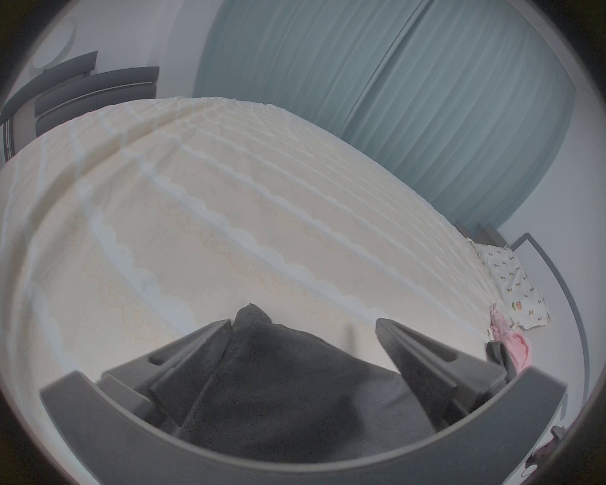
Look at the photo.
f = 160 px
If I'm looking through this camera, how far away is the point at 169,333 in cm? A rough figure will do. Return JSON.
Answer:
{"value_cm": 7}
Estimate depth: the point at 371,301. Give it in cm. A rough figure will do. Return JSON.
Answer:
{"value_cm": 15}
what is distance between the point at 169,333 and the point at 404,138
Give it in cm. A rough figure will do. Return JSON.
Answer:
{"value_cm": 143}
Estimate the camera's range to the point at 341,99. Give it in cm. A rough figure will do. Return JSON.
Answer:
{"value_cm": 92}
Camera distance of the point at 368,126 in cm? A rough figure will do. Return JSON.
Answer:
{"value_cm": 99}
